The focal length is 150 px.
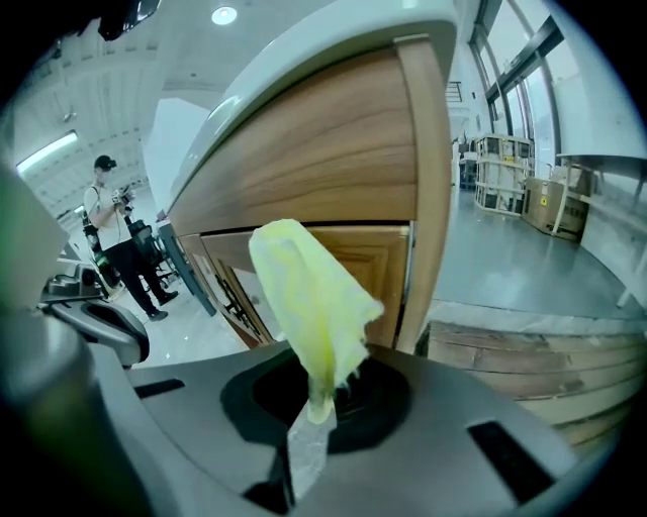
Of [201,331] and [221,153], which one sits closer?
[221,153]

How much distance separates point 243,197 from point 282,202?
0.041 m

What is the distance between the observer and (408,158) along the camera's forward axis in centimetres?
4.4

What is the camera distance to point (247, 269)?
165mm

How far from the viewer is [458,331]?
41.1 cm

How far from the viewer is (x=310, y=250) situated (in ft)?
0.276

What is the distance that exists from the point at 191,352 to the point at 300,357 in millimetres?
1201

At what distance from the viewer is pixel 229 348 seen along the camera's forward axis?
29.44 inches

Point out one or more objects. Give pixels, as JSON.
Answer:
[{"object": "pale yellow cloth", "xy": [309, 293]}]

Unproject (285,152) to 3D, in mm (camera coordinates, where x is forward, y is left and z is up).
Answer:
(66, 19, 54)

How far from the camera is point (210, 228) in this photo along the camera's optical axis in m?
0.163

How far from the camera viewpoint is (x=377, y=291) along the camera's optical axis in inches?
3.21

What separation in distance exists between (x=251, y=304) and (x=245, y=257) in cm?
11.2

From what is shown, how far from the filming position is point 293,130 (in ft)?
0.190

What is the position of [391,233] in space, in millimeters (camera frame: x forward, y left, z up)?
(62, -29, 12)

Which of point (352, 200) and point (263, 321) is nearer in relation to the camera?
point (352, 200)

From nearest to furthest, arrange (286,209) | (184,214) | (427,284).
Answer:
1. (427,284)
2. (286,209)
3. (184,214)

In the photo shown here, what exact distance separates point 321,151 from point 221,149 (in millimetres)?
88
